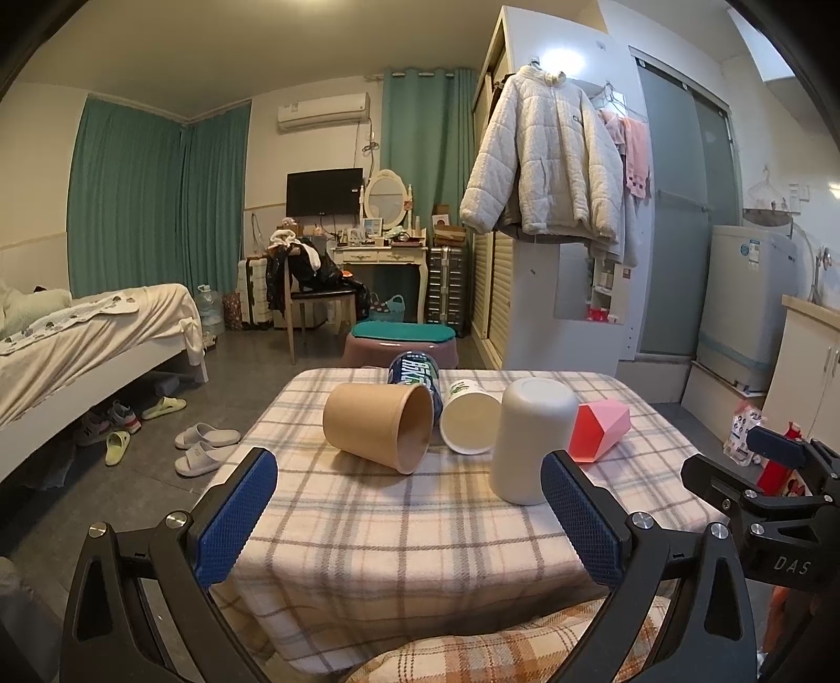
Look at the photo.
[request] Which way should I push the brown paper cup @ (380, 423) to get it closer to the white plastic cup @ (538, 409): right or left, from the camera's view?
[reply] right
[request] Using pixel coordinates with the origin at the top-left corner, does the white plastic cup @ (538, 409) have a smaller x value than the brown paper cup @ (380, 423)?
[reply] no
